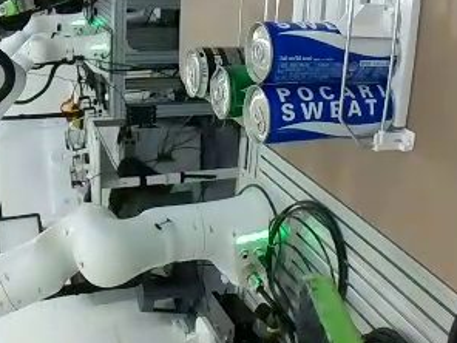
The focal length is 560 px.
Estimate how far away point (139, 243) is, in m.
0.99
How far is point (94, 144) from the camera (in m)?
2.81
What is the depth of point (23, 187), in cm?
307.6
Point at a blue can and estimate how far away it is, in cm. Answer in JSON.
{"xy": [283, 115], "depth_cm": 46.1}
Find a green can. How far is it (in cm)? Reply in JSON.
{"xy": [232, 81], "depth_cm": 53.3}
